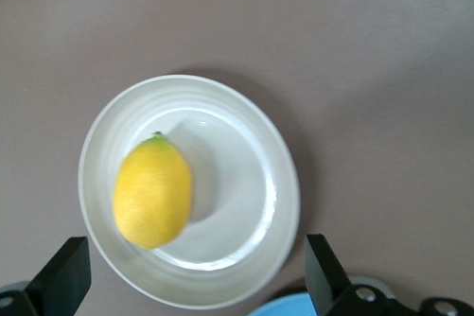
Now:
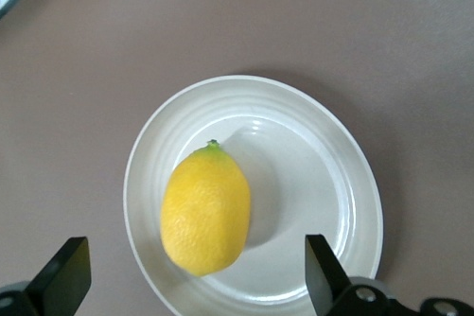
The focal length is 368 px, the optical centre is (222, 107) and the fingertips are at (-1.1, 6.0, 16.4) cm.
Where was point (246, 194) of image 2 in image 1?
[188, 178]
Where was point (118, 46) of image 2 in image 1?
[68, 46]
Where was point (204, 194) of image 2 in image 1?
[150, 180]
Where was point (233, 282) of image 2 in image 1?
[178, 253]
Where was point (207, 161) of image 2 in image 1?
[153, 151]
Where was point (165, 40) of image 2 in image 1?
[112, 40]
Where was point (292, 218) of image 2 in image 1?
[228, 196]
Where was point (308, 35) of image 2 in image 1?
[239, 38]
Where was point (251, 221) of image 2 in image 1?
[192, 201]
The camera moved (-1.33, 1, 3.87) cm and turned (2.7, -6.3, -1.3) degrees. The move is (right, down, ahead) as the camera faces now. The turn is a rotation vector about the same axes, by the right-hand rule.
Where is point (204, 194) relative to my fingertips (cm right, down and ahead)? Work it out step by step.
Match in image 1: (150, 180)
Lens distortion: small
With the camera's turn undone = (150, 180) rotated by (-2.7, 6.3, 1.3) degrees = (189, 196)
Shift in x = 189 - 204 = -15 px
Pixels from centre = 189 - 222 = -33 px
Depth = (focal length * move right - pixels from centre * move ahead) / shift = (368 * (-1.33) - (-33) * 3.87) / (-15) = (-489.44 - (-127.71)) / (-15) = -361.73 / (-15) = 24.1 cm
Right of the camera = (x - centre x) * depth / focal length = (204 - 222) * 24.1 / 368 = -1.2 cm
Down from the camera = (y - centre y) * depth / focal length = (194 - 107) * 24.1 / 368 = 5.7 cm
From the fingertips = (right, down, depth) - fingertips = (-1.2, 5.7, 24.1) - (-1.1, 6.0, 16.4) = (-0.1, -0.3, 7.7) cm
Between the fingers? no
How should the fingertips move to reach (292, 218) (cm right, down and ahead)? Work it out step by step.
Match in image 1: (228, 196)
Lens distortion: small
With the camera's turn undone = (228, 196) rotated by (-2.7, 6.3, 1.3) degrees = (267, 216)
Shift in x = 267 - 292 = -25 px
Pixels from centre = 267 - 222 = 45 px
Depth = (focal length * move right - pixels from centre * move ahead) / shift = (368 * (-1.33) - 45 * 3.87) / (-25) = (-489.44 - 174.15) / (-25) = -663.59 / (-25) = 26.5 cm
Right of the camera = (x - centre x) * depth / focal length = (292 - 222) * 26.5 / 368 = 5.0 cm
Down from the camera = (y - centre y) * depth / focal length = (218 - 107) * 26.5 / 368 = 8.0 cm
From the fingertips = (right, down, depth) - fingertips = (5.0, 8.0, 26.5) - (-1.1, 6.0, 16.4) = (6.1, 2.0, 10.1) cm
Between the fingers? no
